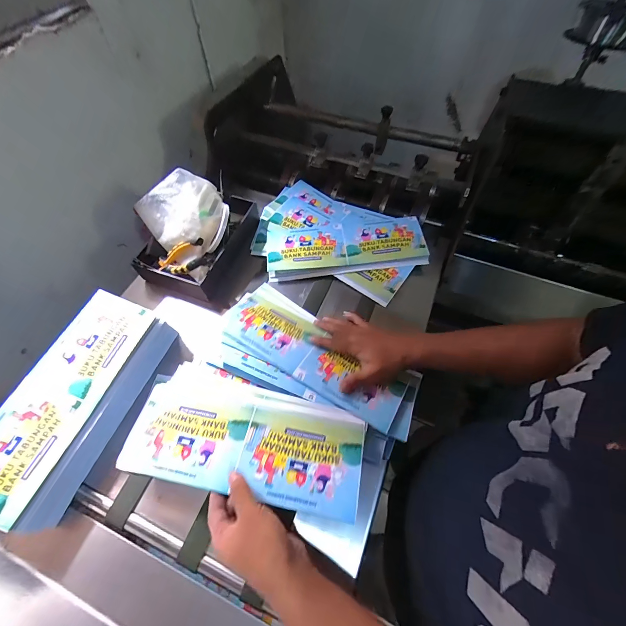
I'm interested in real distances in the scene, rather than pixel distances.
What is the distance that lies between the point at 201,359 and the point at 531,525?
44.7cm

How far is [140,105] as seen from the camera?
0.669 meters

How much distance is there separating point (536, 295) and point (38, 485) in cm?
98.1

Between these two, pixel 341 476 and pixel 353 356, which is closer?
pixel 341 476

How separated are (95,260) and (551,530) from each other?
892 millimetres

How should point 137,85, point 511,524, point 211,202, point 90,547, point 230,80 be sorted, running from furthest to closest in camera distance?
point 230,80 > point 137,85 > point 211,202 > point 90,547 > point 511,524

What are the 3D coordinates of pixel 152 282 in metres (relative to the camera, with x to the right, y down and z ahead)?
(-0.315, -0.060, 0.605)

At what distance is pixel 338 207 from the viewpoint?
676mm

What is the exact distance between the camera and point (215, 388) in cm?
47.1

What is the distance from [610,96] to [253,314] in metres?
0.808

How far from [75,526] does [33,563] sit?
0.050 metres

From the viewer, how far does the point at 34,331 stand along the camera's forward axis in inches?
25.61

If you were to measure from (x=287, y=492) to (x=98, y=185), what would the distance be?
0.730 m

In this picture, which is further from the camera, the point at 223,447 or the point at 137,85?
the point at 137,85

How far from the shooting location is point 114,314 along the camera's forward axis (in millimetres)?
487

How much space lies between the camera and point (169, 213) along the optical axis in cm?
56.0

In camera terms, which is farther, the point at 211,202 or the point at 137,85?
the point at 137,85

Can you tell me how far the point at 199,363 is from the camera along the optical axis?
1.658 ft

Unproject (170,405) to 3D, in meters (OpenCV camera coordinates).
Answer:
(-0.203, 0.131, 0.440)

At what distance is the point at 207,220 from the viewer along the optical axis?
558 mm

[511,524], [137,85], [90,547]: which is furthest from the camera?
[137,85]

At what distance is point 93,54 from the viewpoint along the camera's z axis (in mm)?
549

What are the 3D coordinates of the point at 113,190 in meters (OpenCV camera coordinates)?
(-0.455, -0.281, 0.707)
